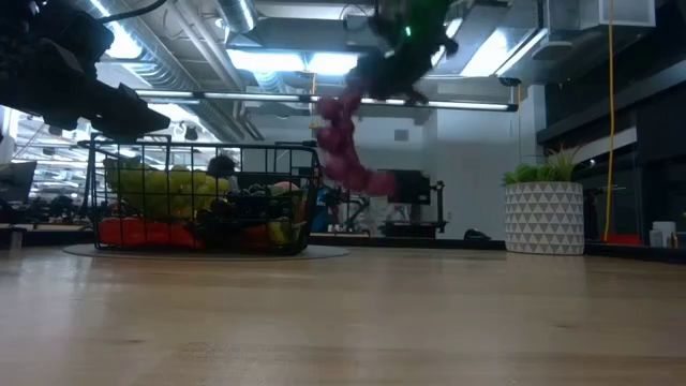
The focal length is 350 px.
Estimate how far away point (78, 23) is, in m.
0.328
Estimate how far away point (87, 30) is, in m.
0.339
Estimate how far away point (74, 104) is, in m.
0.293
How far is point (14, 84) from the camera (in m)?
0.311
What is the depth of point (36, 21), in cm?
31.8
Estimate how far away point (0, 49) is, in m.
0.271
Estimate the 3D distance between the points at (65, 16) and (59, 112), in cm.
9.8
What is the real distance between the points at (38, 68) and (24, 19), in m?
0.121
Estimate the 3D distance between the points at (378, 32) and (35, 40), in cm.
41.0
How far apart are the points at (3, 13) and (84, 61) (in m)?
0.072
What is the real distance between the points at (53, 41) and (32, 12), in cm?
7.2
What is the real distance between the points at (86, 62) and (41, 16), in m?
0.050
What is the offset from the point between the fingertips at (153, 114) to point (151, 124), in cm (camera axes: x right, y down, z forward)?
-1.5, 0.6, 2.3
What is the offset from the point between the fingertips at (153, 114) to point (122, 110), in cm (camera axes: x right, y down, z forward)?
-1.1, 0.4, -2.9
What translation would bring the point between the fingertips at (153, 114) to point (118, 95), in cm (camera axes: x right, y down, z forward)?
-1.5, -0.9, -2.9
